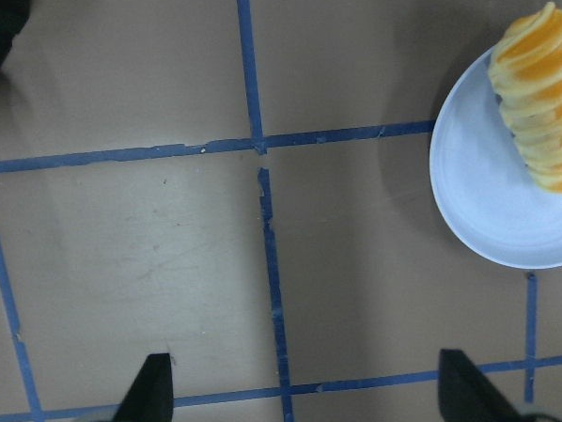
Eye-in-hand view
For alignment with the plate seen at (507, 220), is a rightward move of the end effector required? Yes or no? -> Yes.
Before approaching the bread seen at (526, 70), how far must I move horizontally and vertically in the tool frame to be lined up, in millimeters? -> right: 172, then up: 137
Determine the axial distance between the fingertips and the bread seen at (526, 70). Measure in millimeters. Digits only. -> 169
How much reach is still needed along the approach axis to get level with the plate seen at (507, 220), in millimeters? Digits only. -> 235
